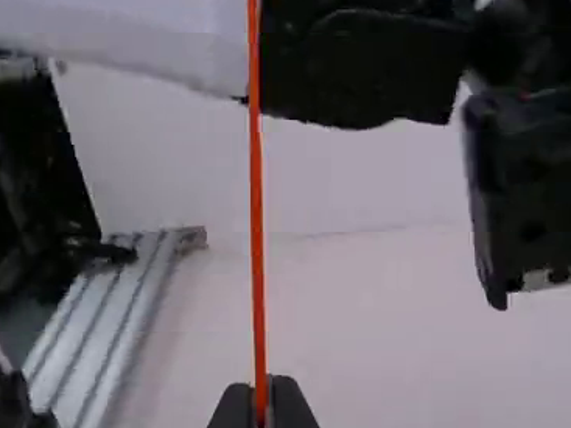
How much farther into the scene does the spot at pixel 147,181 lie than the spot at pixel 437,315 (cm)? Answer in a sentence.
Behind the spot at pixel 437,315, at a greater camera distance, sits the spot at pixel 147,181, by 16.1cm.
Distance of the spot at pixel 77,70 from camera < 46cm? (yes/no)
No
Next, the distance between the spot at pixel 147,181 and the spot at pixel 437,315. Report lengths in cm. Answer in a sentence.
The spot at pixel 147,181 and the spot at pixel 437,315 are 43.3cm apart.
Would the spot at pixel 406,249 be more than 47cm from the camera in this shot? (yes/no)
Yes
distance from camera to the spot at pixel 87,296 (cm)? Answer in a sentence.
From the viewpoint of this photo, the spot at pixel 87,296 is 77.1cm away.
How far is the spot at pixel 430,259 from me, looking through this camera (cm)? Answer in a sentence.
Measured from the camera, the spot at pixel 430,259 is 79.4cm away.
